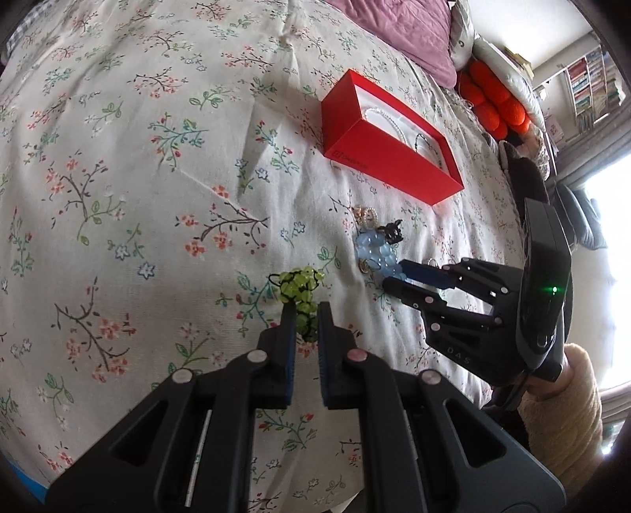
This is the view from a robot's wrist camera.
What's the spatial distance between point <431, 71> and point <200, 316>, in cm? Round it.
Close to 88 cm.
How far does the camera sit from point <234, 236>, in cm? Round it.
Looks like 15 cm.
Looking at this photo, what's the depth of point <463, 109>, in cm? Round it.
It's 56 cm away.
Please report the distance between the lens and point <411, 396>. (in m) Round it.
About 0.06 m from the camera.
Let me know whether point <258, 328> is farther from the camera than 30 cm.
no
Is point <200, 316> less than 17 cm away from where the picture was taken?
yes
